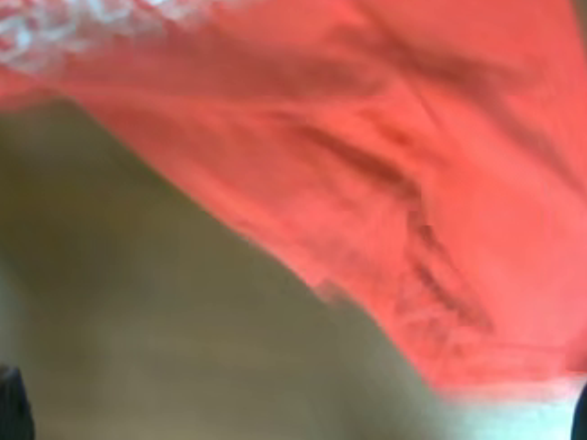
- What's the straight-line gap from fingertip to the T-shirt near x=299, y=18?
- 365mm.
